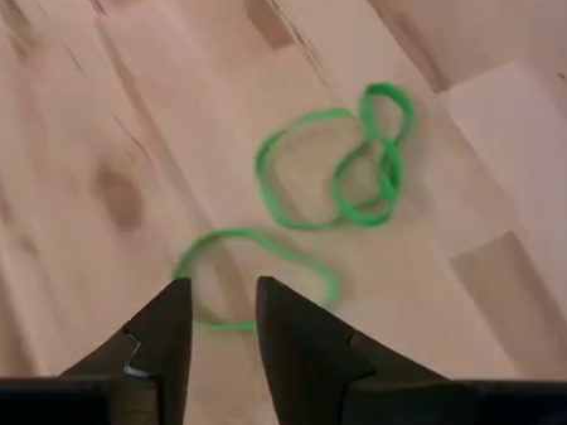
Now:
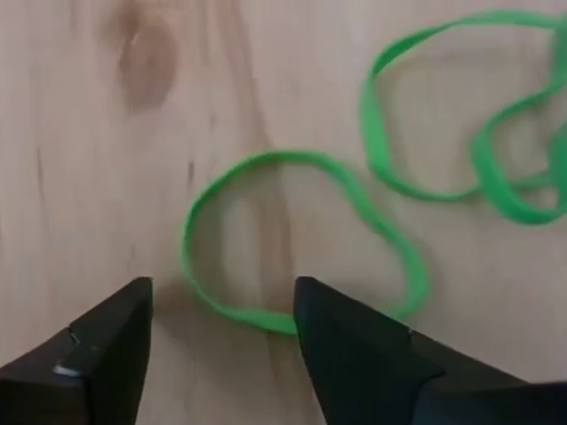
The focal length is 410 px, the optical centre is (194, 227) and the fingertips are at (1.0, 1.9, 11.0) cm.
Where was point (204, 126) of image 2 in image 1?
[170, 232]
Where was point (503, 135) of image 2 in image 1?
[352, 174]
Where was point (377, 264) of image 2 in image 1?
[299, 278]
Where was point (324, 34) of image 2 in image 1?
[223, 150]
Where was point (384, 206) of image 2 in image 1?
[292, 244]
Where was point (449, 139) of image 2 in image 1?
[316, 189]
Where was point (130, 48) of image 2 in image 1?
[112, 196]
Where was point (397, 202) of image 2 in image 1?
[299, 238]
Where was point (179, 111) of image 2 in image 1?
[152, 227]
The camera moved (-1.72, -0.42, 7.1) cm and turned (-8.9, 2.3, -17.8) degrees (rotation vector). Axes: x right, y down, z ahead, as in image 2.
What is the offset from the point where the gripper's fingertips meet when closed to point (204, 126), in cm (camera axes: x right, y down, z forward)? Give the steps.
Match in image 1: (170, 232)
Lens distortion: small
Without the rotation = (170, 232) rotated by (8.9, -2.3, 17.8) degrees = (163, 159)
Shift in x = 163 - 204 = -41 px
Pixels from centre = 163 - 194 = -31 px
Depth = (focal length * move right - pixels from centre * move ahead) / shift = (410 * (-1.72) - (-31) * 7.1) / (-41) = (-705.2 - (-220.1)) / (-41) = -485.1 / (-41) = 11.8 cm
Right of the camera = (x - centre x) * depth / focal length = (204 - 194) * 11.8 / 410 = 0.3 cm
Down from the camera = (y - centre y) * depth / focal length = (126 - 227) * 11.8 / 410 = -2.9 cm
From the fingertips = (right, down, depth) - fingertips = (0.3, -2.9, 11.8) - (1.0, 1.9, 11.0) = (-0.7, -4.8, 0.8) cm
If I closed now, would that point be between the fingertips? no
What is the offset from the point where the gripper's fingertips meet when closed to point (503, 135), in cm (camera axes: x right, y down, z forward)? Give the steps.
Match in image 1: (352, 174)
Lens distortion: small
Without the rotation = (352, 174) rotated by (8.9, -2.3, 17.8) degrees = (355, 159)
Shift in x = 355 - 503 = -148 px
Pixels from centre = 355 - 194 = 161 px
Depth = (focal length * move right - pixels from centre * move ahead) / shift = (410 * (-1.72) - 161 * 7.1) / (-148) = (-705.2 - 1143.1) / (-148) = -1848.3 / (-148) = 12.5 cm
Right of the camera: about 9.6 cm
Down from the camera: about -2.8 cm
From the fingertips = (right, down, depth) - fingertips = (9.6, -2.8, 12.5) - (1.0, 1.9, 11.0) = (8.6, -4.7, 1.5) cm
If I closed now, would that point be between the fingertips? no
